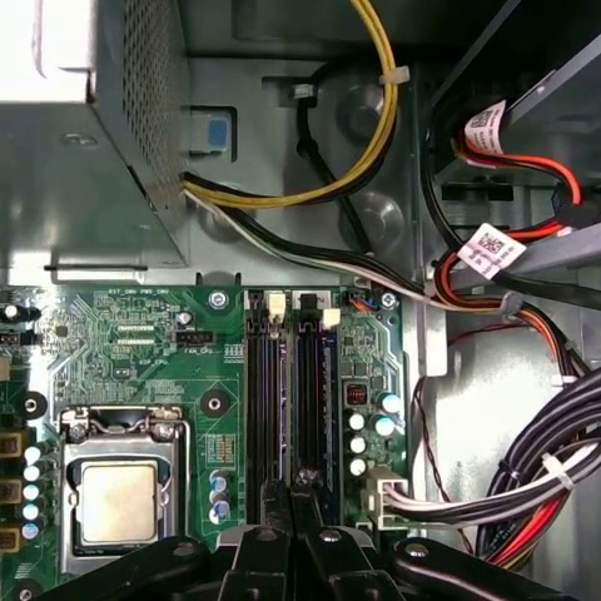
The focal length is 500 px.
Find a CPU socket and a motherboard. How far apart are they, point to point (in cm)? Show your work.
CPU socket: pixel (125, 453), depth ~ 19.8 cm
Motherboard: pixel (55, 428), depth ~ 20.1 cm
Offset across the image ~ 3.1 cm
Depth offset = 20.1 - 19.8 = 0.3 cm
Total distance = sqrt(offset across the image**2 + depth offset**2) = sqrt(3.1**2 + 0.3**2) = 3.1 cm
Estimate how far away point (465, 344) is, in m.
0.23
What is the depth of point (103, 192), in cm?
11.1
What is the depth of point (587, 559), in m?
0.23
